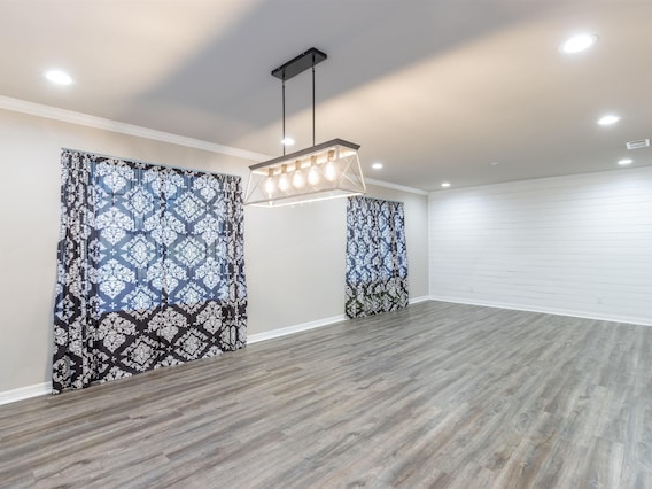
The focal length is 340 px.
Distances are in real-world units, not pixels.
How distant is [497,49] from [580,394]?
3221 mm

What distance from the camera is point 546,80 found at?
280cm

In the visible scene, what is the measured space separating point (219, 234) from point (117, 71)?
2.34m

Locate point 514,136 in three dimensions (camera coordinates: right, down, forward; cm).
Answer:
(240, -138, 423)

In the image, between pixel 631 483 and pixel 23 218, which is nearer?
pixel 631 483

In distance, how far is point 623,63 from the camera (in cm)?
252

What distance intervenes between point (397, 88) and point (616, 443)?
325 cm

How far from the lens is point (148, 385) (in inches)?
143

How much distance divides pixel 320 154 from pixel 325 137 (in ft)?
6.22

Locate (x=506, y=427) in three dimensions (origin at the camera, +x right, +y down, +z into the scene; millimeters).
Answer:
(1455, 1470, 2682)

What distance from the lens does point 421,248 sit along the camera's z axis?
8.64 metres

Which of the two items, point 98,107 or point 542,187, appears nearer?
point 98,107

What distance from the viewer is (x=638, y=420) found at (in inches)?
107

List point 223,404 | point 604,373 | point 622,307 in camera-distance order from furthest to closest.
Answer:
point 622,307 > point 604,373 > point 223,404

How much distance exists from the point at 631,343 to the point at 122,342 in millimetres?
6790

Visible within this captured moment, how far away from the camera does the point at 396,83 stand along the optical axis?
2874 millimetres

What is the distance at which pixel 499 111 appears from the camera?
3447 mm

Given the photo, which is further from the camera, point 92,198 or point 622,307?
point 622,307

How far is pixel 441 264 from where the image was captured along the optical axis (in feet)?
28.4

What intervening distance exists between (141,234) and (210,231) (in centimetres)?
84

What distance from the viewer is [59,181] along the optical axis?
3.56 metres

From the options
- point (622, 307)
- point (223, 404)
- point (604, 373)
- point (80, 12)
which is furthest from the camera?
point (622, 307)

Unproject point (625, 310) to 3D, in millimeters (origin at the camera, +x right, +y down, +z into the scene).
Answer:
(5517, 1216, 6110)
